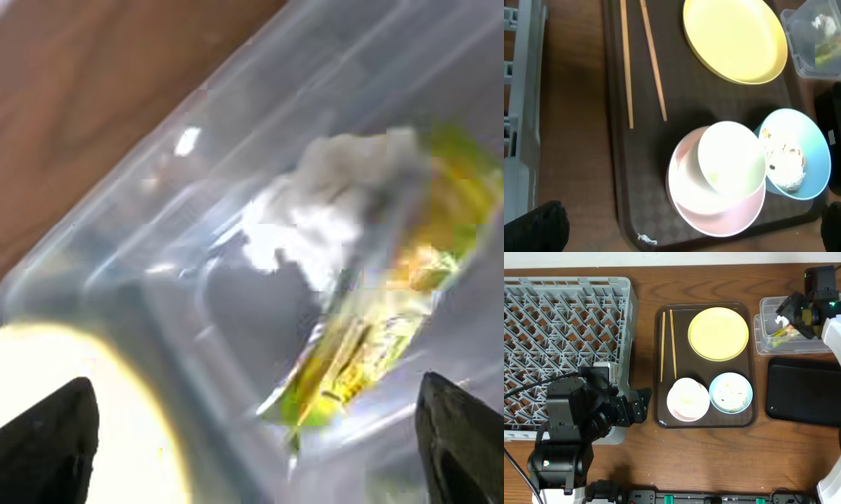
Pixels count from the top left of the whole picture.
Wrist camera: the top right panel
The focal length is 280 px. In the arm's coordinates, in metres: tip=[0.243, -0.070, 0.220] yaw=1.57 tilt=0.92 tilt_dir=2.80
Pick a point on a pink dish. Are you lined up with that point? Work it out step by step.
Pink dish: at (727, 223)
Spot straight below the gripper: (601, 227)
Gap right in the picture ≈ 0.128 m
Gap up in the picture ≈ 0.006 m
Picture right, in the arm's axes = (cos(yaw), sin(yaw)) = (cos(1.57), sin(1.57)) = (0.001, 1.000)
Picture up, in the arm's axes = (-sin(yaw), cos(yaw)) = (-1.000, 0.001)
Move = gap right × picture right + gap up × picture up = 0.128 × (0.001, 1.000) + 0.006 × (-1.000, 0.001) = (-0.006, 0.128) m
Goal = tip + move = (0.243, -0.070) + (-0.006, 0.128) = (0.237, 0.058) m
Distance to move = √((-0.006)² + 0.128²) = 0.128 m
Lined up (within 0.02 m)? 0.128 ≥ 0.02, so no
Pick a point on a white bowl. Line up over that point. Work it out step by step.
White bowl: at (730, 158)
Spot straight below the gripper: (601, 227)
Gap right in the picture ≈ 0.101 m
Gap up in the picture ≈ 0.064 m
Picture right, in the arm's axes = (cos(yaw), sin(yaw)) = (cos(1.57), sin(1.57)) = (0.001, 1.000)
Picture up, in the arm's axes = (-sin(yaw), cos(yaw)) = (-1.000, 0.001)
Move = gap right × picture right + gap up × picture up = 0.101 × (0.001, 1.000) + 0.064 × (-1.000, 0.001) = (-0.064, 0.101) m
Goal = tip + move = (0.243, -0.070) + (-0.064, 0.101) = (0.179, 0.031) m
Distance to move = √((-0.064)² + 0.101²) = 0.120 m
Lined up to begin with (within 0.02 m)? 0.120 ≥ 0.02, so no
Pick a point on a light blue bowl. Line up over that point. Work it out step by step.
Light blue bowl: at (803, 139)
Spot straight below the gripper: (601, 227)
Gap right in the picture ≈ 0.270 m
Gap up in the picture ≈ 0.126 m
Picture right, in the arm's axes = (cos(yaw), sin(yaw)) = (cos(1.57), sin(1.57)) = (0.001, 1.000)
Picture up, in the arm's axes = (-sin(yaw), cos(yaw)) = (-1.000, 0.001)
Move = gap right × picture right + gap up × picture up = 0.270 × (0.001, 1.000) + 0.126 × (-1.000, 0.001) = (-0.126, 0.270) m
Goal = tip + move = (0.243, -0.070) + (-0.126, 0.270) = (0.117, 0.200) m
Distance to move = √((-0.126)² + 0.270²) = 0.298 m
Lined up to begin with (within 0.02 m)? 0.298 ≥ 0.02, so no
